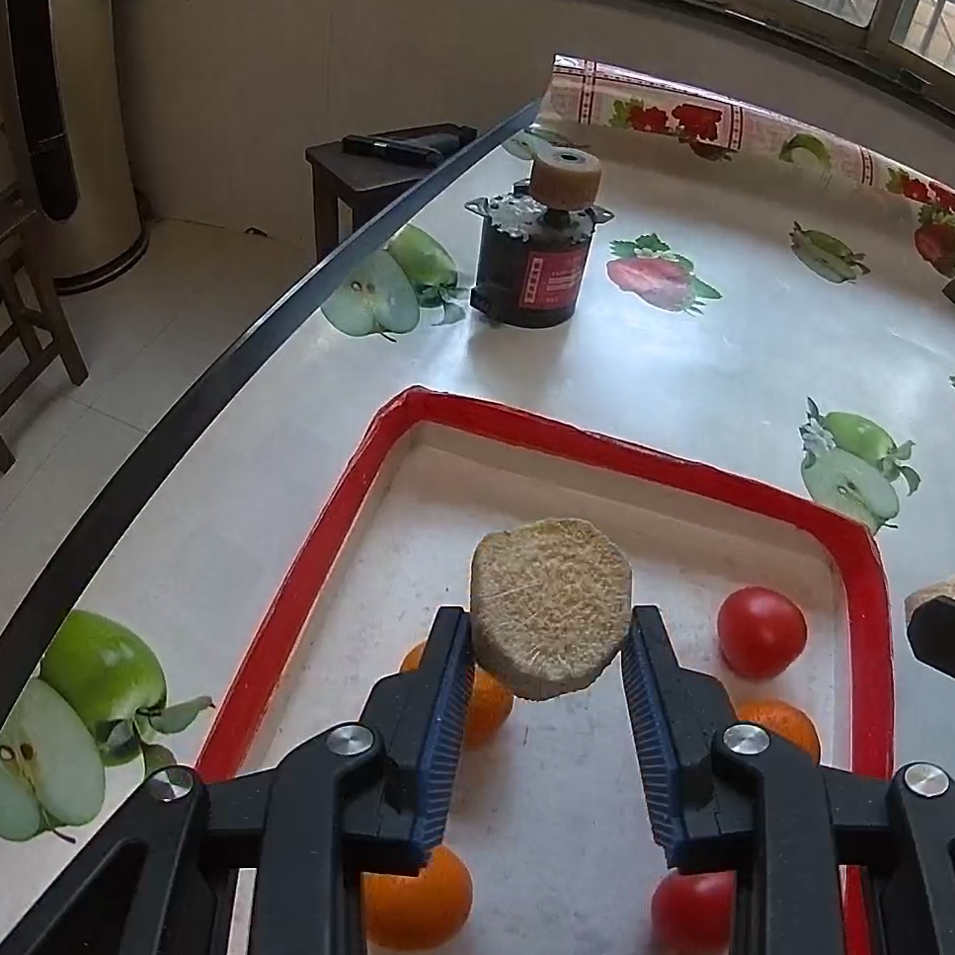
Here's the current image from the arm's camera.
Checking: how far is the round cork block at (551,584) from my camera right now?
0.112 m
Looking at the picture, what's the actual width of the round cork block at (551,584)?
0.030 m
